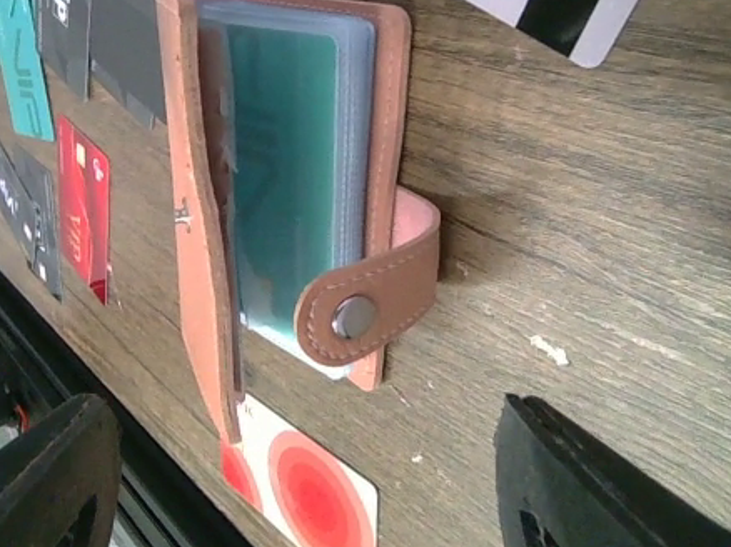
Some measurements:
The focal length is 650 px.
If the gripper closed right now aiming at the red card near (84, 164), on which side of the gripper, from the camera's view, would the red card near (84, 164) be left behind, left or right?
left

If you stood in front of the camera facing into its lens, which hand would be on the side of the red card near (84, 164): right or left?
right

